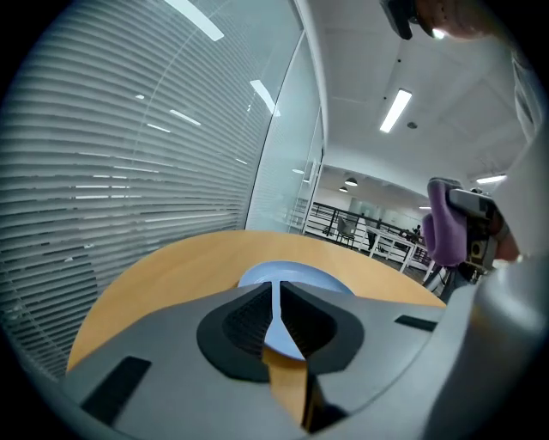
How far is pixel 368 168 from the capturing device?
121.61 inches

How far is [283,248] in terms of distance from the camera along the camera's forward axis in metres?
0.52

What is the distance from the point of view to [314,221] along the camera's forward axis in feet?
13.84

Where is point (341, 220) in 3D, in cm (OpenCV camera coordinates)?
(165.0, 1.9, 304.9)

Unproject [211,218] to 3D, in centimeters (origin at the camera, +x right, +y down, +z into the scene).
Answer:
(-26.8, -0.4, 50.8)

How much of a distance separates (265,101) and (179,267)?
2.566 ft

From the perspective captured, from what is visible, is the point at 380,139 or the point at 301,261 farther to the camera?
the point at 380,139

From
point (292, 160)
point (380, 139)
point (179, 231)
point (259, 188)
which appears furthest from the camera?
point (380, 139)

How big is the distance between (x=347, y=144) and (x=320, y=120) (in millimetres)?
2059

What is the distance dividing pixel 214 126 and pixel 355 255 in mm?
846

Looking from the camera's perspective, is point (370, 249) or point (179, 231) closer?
point (179, 231)

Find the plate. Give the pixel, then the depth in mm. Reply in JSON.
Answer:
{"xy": [286, 276], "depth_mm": 314}

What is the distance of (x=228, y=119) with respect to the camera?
405mm

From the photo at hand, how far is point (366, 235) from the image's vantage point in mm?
3522

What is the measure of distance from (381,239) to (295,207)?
350.1cm

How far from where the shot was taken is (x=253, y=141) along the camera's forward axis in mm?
579

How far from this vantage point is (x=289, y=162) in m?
1.07

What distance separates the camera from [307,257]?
494mm
